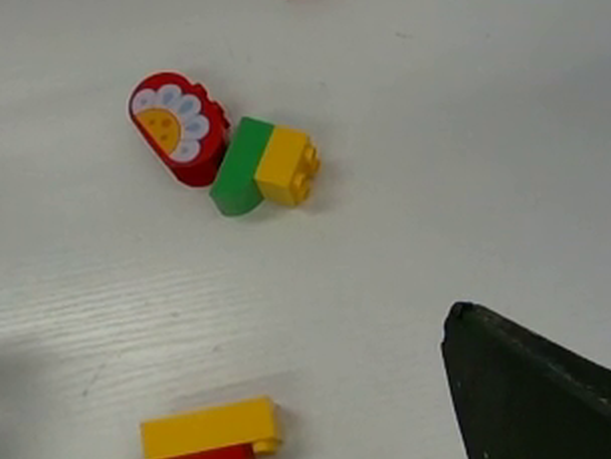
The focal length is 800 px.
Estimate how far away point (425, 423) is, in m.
0.38
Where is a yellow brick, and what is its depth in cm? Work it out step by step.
Position in the image: (246, 423)
Edges: (142, 450), (278, 423)
Span in the image = √((278 - 142)² + (450 - 423)²) = 139 px
Real span ≈ 6.5 cm
Depth = focal length · real span / span in the image = 800 · 6.5 / 139 = 37.4 cm
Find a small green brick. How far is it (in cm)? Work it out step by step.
Position in the image: (234, 192)
Edges: (229, 214), (260, 122)
Span in the image = √((260 - 229)² + (214 - 122)²) = 97 px
Real span ≈ 5.1 cm
Depth = focal length · real span / span in the image = 800 · 5.1 / 97 = 42.1 cm
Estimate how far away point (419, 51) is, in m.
0.44
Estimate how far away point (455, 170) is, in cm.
41.5
